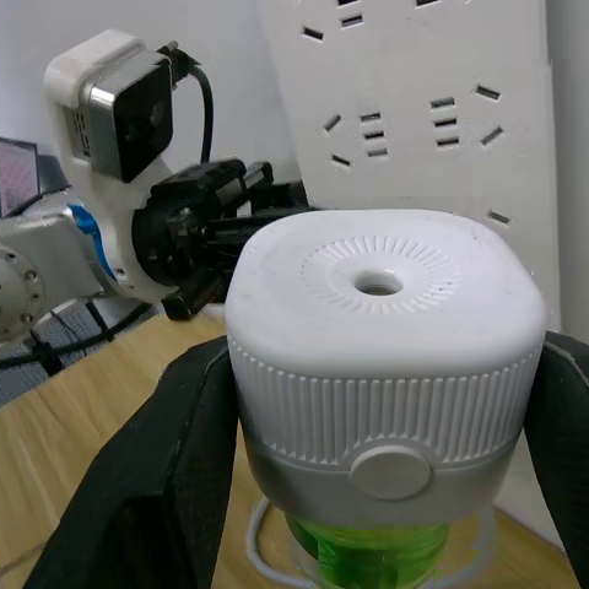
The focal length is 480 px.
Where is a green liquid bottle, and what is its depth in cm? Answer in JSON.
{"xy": [393, 557], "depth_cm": 9.9}
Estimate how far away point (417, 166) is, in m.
0.177
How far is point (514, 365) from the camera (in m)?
0.073
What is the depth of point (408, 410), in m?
0.073
